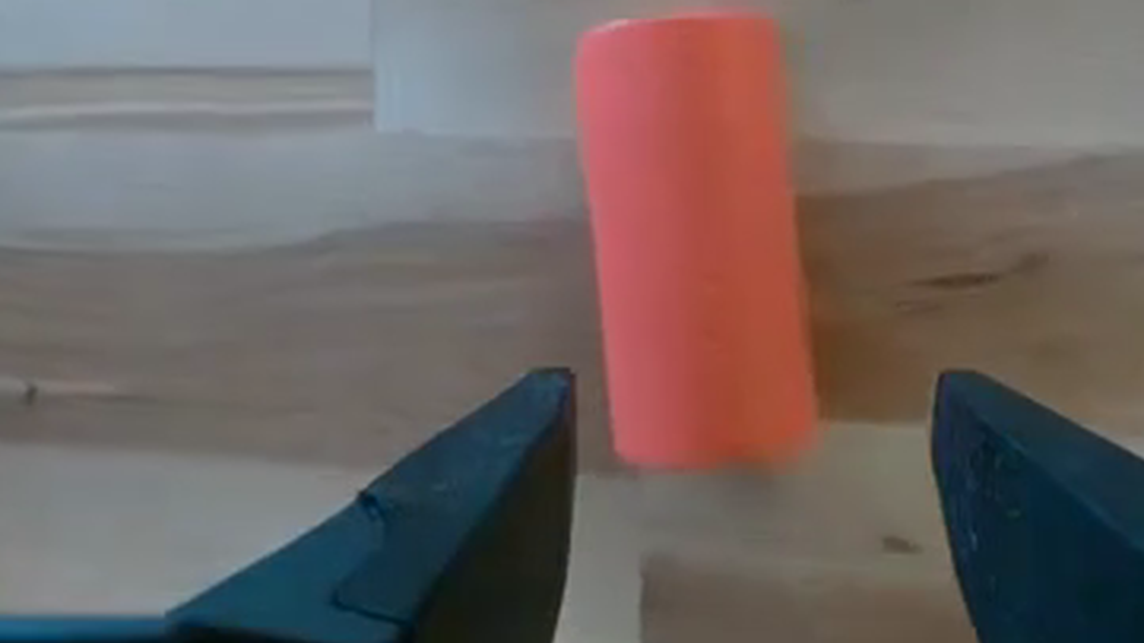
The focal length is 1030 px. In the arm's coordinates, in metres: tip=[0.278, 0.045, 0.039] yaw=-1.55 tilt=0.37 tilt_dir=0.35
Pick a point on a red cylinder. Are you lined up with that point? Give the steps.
Red cylinder: at (676, 74)
Going straight down, the gripper lands at: (783, 384)
Offset right in the image ~ -0.014 m
Offset up in the image ~ 0.041 m
Image right, in the arm's axes = (cos(yaw), sin(yaw)) = (cos(-1.55), sin(-1.55)) = (0.021, -1.000)
Image up, in the arm's axes = (-sin(yaw), cos(yaw)) = (1.000, 0.021)
Move = offset right * image right + offset up * image up = -0.014 * (0.021, -1.000) + 0.041 * (1.000, 0.021) = (0.041, 0.015) m
Goal = tip + move = (0.278, 0.045) + (0.041, 0.015) = (0.319, 0.060) m
Distance to move = sqrt(0.041**2 + 0.015**2) = 0.044 m
Lined up (within 0.02 m)? 0.044 >= 0.02, so no
